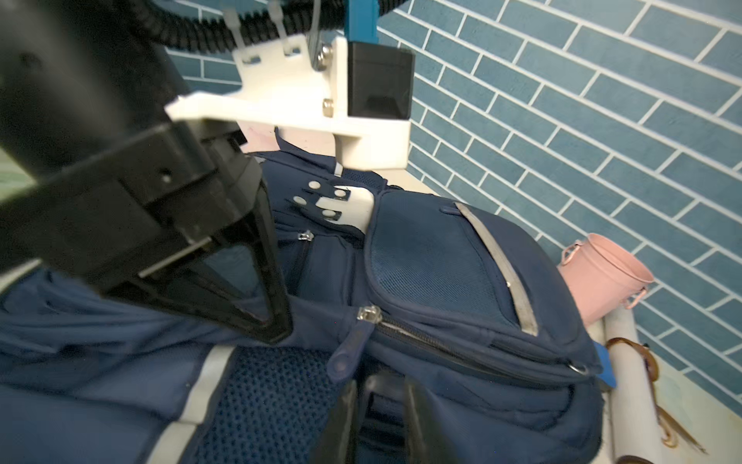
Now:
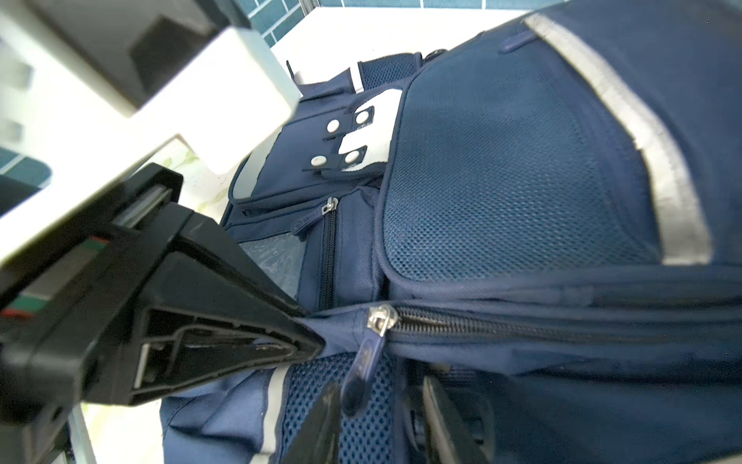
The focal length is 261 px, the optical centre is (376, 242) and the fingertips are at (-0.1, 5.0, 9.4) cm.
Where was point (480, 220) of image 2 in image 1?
[435, 283]
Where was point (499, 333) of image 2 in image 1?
[440, 350]
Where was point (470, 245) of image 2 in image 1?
[428, 295]
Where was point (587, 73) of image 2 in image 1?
[487, 244]
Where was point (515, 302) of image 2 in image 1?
[452, 333]
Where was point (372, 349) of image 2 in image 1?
[364, 332]
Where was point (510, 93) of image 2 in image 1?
[447, 232]
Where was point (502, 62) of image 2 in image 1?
[442, 215]
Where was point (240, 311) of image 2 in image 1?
[273, 260]
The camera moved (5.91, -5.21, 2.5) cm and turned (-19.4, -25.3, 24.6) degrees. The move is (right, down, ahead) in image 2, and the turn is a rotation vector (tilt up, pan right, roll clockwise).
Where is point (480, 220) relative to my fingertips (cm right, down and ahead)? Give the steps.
In image 1: (435, 283)
Lens distortion: small
With the camera's turn undone = (435, 283) rotated by (19.4, 25.3, -24.6) degrees = (575, 128)
Shift in x = 575 - 480 = 95 px
Pixels from centre = 575 - 376 = 199 px
Depth = (focal length * move right - pixels from centre * move ahead) / shift = (261 * 5.91 - 199 * 2.5) / 95 = (1542.51 - 497.5) / 95 = 1045.01 / 95 = 11.0 cm
Right of the camera = (x - centre x) * depth / focal length = (480 - 376) * 11.0 / 261 = 4.4 cm
Down from the camera = (y - centre y) * depth / focal length = (220 - 242) * 11.0 / 261 = -0.9 cm
From the fingertips = (right, down, depth) - fingertips = (4.4, -0.9, 11.0) - (-0.1, 5.0, 9.4) = (4.5, -5.9, 1.6) cm
Between the fingers? no
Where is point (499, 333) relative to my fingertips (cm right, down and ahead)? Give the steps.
In image 1: (440, 350)
Lens distortion: small
With the camera's turn undone = (440, 350) rotated by (19.4, 25.3, -24.6) degrees = (607, 202)
Shift in y = 202 - 333 = -131 px
Pixels from centre = 202 - 242 = -40 px
Depth = (focal length * move down - pixels from centre * move ahead) / shift = (261 * (-5.21) - (-40) * 2.5) / (-131) = (-1359.81 - (-100)) / (-131) = -1259.81 / (-131) = 9.6 cm
Right of the camera: about 4.5 cm
Down from the camera: about 3.1 cm
From the fingertips = (right, down, depth) - fingertips = (4.5, 3.1, 9.6) - (-0.1, 5.0, 9.4) = (4.6, -1.9, 0.2) cm
Between the fingers? maybe
